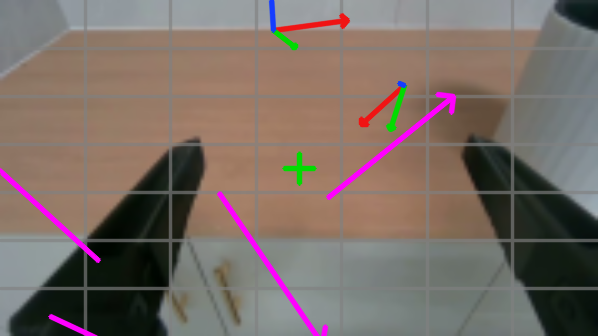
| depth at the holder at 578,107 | 11.1 inches. |
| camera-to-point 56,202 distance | 15.4 inches. |
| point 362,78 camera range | 23.0 inches. |
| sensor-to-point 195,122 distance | 19.6 inches. |
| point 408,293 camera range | 18.2 inches. |
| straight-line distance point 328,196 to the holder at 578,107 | 9.5 inches. |
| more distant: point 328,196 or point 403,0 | Point 403,0. |
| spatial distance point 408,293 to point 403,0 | 23.5 inches. |
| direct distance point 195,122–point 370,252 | 11.8 inches. |
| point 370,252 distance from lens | 15.1 inches. |
